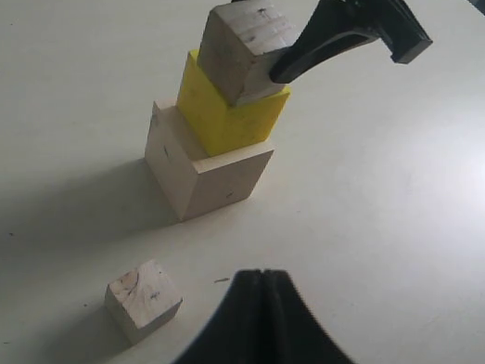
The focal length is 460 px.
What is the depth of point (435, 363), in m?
0.42
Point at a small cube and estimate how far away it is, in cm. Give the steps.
Position in the image: (142, 298)
Endpoints: (115, 319), (171, 279)
Size in the image = √((171 − 115)² + (319 − 279)²) = 69 px
True size ≈ 5.0 cm
Distance from the camera = focal length × true size / size in the image = 460 × 5.0 / 69 = 33.3 cm
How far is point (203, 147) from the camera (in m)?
0.37
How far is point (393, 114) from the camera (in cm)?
61.5
